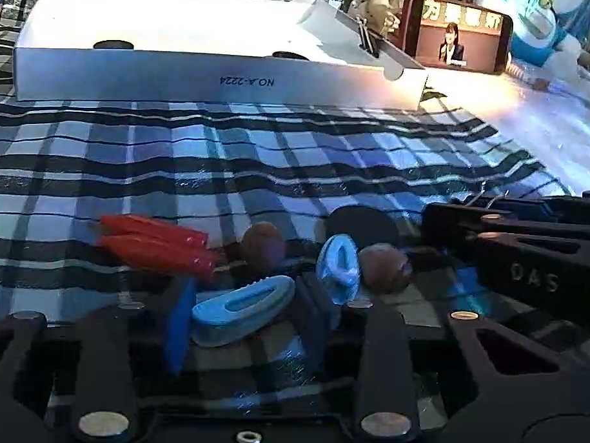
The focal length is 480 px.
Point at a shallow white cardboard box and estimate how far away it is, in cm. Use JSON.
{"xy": [212, 78], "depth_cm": 30.8}
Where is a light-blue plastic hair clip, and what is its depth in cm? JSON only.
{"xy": [244, 312], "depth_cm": 15.3}
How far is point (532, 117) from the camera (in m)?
0.421
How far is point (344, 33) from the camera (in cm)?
47.3
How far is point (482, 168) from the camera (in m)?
0.300
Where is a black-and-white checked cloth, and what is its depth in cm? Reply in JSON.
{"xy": [121, 174], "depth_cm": 23.2}
